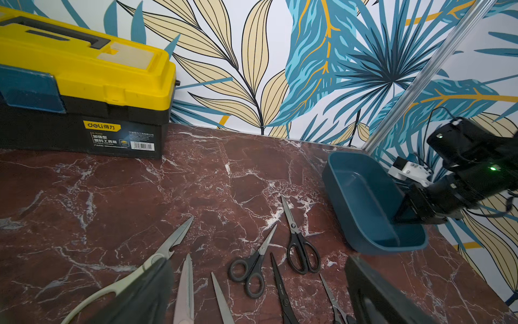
Question: Is the toolbox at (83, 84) less than 25 centimeters from where the fingers end?
Answer: no

Question: Which side would I find the barcode sticker on relative to my fingers, left or right?
Answer: left

Question: What is the forward (approach-axis) distance from the jaw tips to the barcode sticker (cm)? Digits only.
Answer: 28.4

